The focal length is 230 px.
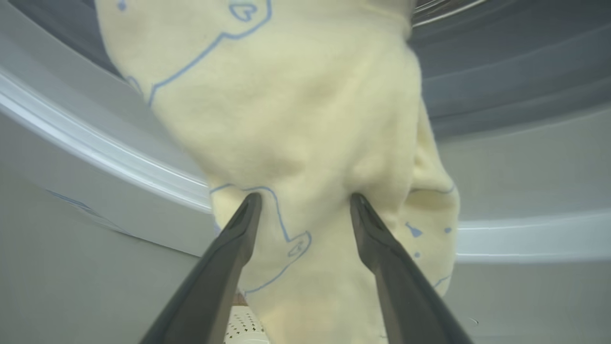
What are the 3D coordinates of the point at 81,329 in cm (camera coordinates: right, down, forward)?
(-29.0, 21.2, 27.8)

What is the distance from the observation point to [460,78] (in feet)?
0.25

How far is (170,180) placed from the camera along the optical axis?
0.16m

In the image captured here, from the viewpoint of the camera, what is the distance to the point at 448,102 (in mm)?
83

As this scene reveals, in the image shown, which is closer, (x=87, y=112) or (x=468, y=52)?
(x=468, y=52)

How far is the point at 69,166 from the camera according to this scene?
0.18 meters

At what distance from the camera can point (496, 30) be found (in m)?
0.07

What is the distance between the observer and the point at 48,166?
0.675 ft

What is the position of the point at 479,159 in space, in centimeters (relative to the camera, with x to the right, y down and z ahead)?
(7.7, -0.2, 10.3)

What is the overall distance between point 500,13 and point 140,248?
44.7cm

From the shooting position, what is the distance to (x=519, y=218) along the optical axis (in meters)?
0.12

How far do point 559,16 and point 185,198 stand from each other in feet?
0.66

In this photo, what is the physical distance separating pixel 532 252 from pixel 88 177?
316mm

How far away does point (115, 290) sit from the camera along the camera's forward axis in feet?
1.01

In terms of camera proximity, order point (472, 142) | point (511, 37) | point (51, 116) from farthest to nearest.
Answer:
point (51, 116) > point (472, 142) > point (511, 37)

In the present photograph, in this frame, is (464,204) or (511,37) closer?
(511,37)

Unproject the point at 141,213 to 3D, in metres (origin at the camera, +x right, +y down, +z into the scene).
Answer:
(-0.170, 0.050, 0.235)

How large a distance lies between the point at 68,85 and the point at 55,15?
1.94 inches

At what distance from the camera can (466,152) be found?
0.337 ft

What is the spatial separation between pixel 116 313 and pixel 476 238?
41.7 centimetres

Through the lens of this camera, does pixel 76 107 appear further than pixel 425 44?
Yes

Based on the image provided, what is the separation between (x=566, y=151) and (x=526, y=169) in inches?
0.60

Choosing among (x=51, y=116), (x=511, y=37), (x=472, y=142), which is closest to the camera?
(x=511, y=37)
